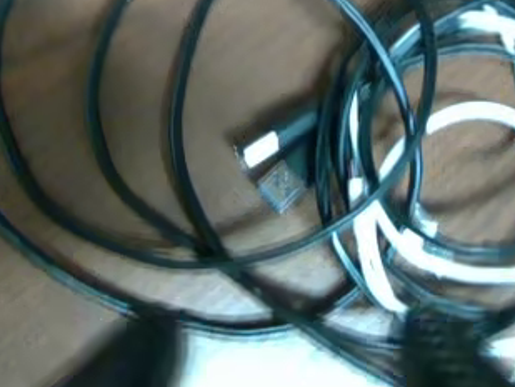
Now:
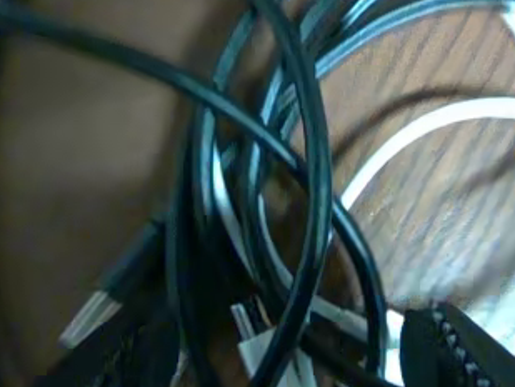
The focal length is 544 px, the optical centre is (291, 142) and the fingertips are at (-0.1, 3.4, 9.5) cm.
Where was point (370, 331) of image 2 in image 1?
[407, 200]
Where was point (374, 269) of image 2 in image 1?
[419, 177]
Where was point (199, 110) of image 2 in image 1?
[358, 56]
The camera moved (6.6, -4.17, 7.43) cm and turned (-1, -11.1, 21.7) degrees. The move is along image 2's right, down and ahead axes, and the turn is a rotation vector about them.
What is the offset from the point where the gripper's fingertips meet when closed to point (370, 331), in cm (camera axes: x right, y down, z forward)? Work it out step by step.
Match in image 1: (407, 200)
Lens distortion: small
Corrected for the turn = (407, 200) rotated by (1, 11.1, -21.7) degrees = (533, 123)
Shift in y = 123 − 331 = -208 px
Pixels from centre = 123 − 142 = -19 px
Depth = (focal length × move down − pixels from centre × move ahead) / shift = (544 × (-4.17) − (-19) × 7.43) / (-208) = (-2268.48 − (-141.17)) / (-208) = -2127.31 / (-208) = 10.2 cm
Right of the camera = (x − centre x) × depth / focal length = (370 − 291) × 10.2 / 544 = 1.5 cm
Down from the camera = (y − centre y) × depth / focal length = (331 − 142) × 10.2 / 544 = 3.5 cm
Offset = (right, down, depth) − fingertips = (1.5, 3.5, 10.2) − (-0.1, 3.4, 9.5) = (1.6, 0.1, 0.7) cm
If I closed now, would that point be between the fingertips? maybe
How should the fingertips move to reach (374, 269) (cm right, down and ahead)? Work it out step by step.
Match in image 1: (419, 177)
Lens distortion: small
Corrected for the turn = (419, 177) rotated by (1, 11.1, -21.7) degrees = (537, 96)
Shift in y = 96 − 269 = -173 px
Pixels from centre = 96 − 142 = -46 px
Depth = (focal length × move down − pixels from centre × move ahead) / shift = (544 × (-4.17) − (-46) × 7.43) / (-173) = (-2268.48 − (-341.78)) / (-173) = -1926.7 / (-173) = 11.1 cm
Right of the camera = (x − centre x) × depth / focal length = (374 − 291) × 11.1 / 544 = 1.7 cm
Down from the camera = (y − centre y) × depth / focal length = (269 − 142) × 11.1 / 544 = 2.6 cm
Offset = (right, down, depth) − fingertips = (1.7, 2.6, 11.1) − (-0.1, 3.4, 9.5) = (1.8, -0.8, 1.6) cm
If I closed now, would that point be between the fingertips? no
